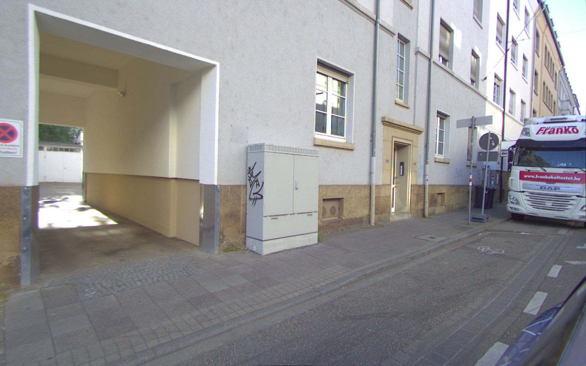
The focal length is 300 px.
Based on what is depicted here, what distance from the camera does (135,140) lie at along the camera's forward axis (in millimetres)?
7803

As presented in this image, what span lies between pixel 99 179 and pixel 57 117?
330 centimetres

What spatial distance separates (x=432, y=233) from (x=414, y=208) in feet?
9.22

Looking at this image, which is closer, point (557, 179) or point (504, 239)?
point (504, 239)

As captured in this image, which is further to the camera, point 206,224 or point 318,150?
point 318,150

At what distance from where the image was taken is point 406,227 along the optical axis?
8.05 meters

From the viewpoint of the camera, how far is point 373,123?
8336 millimetres

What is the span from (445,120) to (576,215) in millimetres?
5196

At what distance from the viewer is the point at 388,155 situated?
29.3 ft

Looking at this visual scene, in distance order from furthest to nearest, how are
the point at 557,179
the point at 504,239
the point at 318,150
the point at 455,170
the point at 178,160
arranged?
1. the point at 455,170
2. the point at 557,179
3. the point at 504,239
4. the point at 318,150
5. the point at 178,160

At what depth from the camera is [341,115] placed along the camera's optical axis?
772 centimetres

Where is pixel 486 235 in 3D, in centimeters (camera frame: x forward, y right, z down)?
(786, 511, 140)

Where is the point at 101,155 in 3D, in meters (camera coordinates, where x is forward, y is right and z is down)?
(10.48, -6.48, -0.81)

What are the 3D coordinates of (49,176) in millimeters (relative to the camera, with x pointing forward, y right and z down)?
(23684, -18757, -244)

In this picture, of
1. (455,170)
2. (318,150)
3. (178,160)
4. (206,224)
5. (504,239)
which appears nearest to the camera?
(206,224)

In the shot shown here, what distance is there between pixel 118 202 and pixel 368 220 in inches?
293

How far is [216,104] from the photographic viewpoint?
507cm

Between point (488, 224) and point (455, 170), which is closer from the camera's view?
point (488, 224)

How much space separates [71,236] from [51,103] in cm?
846

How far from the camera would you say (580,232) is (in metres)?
8.84

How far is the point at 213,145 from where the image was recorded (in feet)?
16.9

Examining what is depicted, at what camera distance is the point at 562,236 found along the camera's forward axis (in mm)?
8162

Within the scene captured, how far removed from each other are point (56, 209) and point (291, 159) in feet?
29.4
